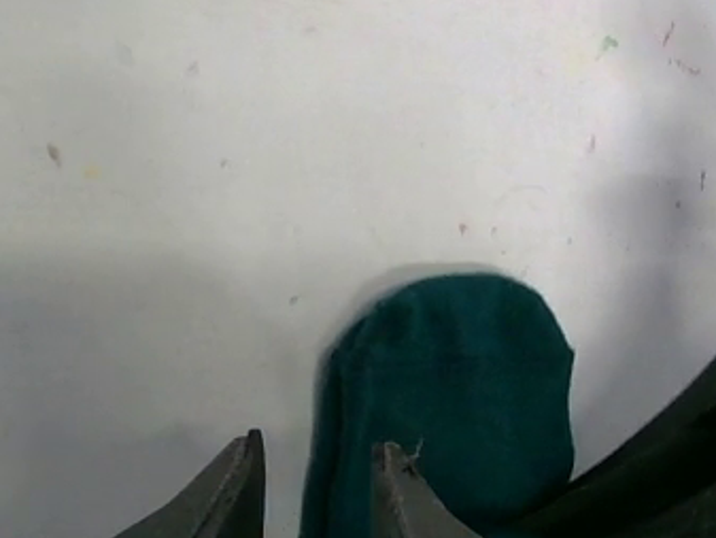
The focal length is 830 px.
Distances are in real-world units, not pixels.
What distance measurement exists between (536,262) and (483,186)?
0.102ft

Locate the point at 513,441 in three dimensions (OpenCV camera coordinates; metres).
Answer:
(0.043, 0.048, 0.226)

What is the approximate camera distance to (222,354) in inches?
7.14

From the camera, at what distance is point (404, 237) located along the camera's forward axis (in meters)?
0.211

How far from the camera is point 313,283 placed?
0.640 feet

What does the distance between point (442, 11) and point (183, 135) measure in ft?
0.259

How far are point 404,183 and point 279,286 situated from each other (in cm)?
4.4

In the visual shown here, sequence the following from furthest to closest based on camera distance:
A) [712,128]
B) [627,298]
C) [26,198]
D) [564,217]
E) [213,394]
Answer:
[712,128] > [627,298] > [564,217] > [213,394] > [26,198]

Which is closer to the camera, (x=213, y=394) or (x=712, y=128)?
(x=213, y=394)

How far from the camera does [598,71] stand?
0.253m

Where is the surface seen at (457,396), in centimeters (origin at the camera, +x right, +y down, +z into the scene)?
(2.6, 3.4, 21.6)

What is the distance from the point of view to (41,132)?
0.156 m

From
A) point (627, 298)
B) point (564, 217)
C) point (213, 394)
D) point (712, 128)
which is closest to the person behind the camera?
point (213, 394)

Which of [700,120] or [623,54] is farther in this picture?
[700,120]

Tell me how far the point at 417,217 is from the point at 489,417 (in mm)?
57

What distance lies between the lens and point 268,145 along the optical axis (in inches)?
7.31

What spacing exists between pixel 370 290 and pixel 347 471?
4.4 centimetres

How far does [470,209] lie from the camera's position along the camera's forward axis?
22.5cm

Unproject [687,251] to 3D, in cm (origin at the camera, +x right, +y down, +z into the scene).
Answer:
(11.4, -0.6, 29.1)

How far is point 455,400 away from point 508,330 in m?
0.026

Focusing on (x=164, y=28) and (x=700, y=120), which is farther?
(x=700, y=120)

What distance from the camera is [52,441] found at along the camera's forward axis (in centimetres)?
15.9

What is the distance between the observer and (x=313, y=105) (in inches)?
7.56
